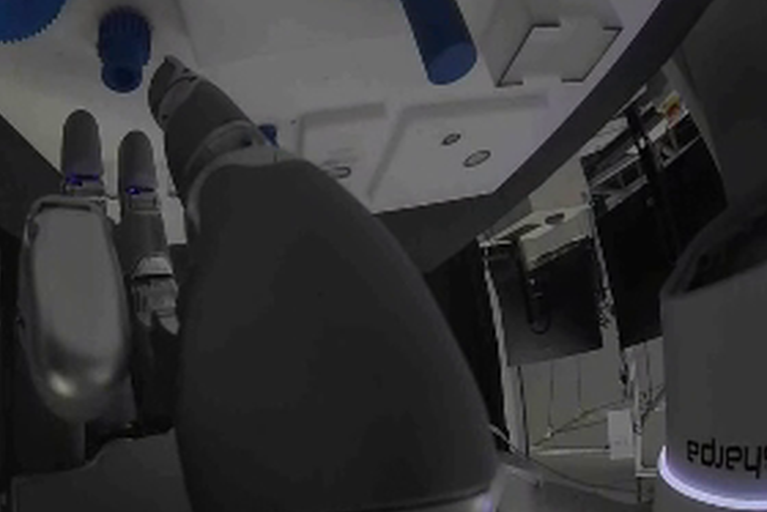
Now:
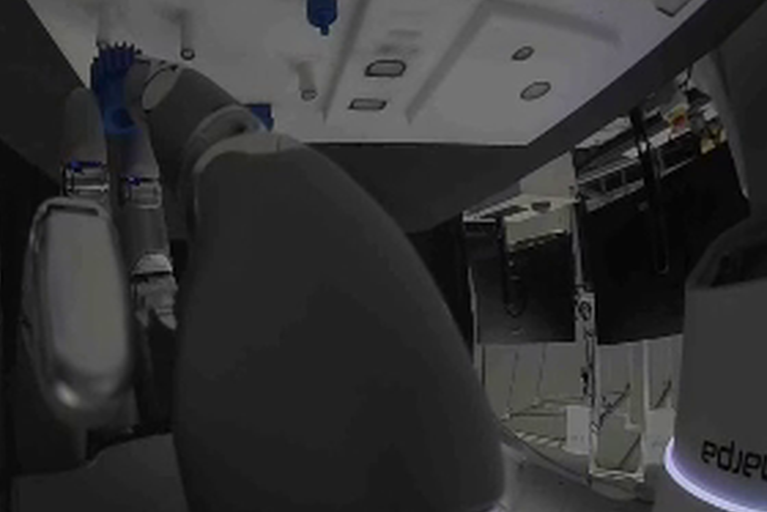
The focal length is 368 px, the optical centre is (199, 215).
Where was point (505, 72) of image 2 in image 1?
[441, 153]
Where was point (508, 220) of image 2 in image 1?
[523, 238]
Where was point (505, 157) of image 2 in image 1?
[479, 204]
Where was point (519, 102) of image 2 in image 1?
[465, 169]
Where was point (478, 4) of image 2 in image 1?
[399, 116]
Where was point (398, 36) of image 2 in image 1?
[336, 153]
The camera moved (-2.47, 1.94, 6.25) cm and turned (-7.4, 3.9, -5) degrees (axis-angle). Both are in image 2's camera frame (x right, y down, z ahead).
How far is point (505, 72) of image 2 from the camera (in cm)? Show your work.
Match in image 1: (441, 153)
Lens distortion: too large to triangulate
Estimated depth ~ 17.4 cm
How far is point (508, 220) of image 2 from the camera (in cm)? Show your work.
Match in image 1: (523, 238)
Lens distortion: too large to triangulate
Estimated depth ~ 130.3 cm
